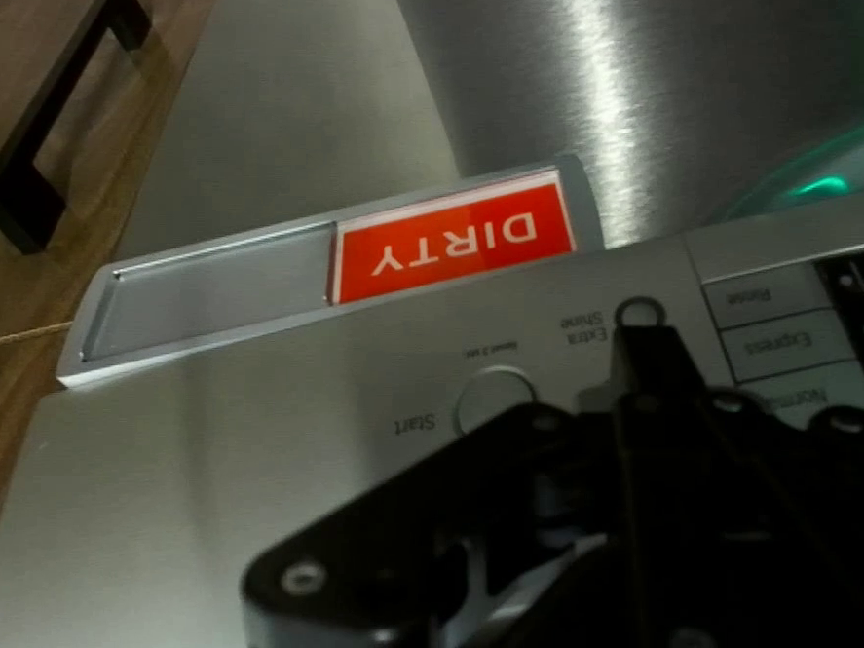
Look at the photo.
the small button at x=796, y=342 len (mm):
28
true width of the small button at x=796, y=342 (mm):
13
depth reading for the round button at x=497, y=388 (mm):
186
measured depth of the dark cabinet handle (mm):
313
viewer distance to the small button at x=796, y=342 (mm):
176
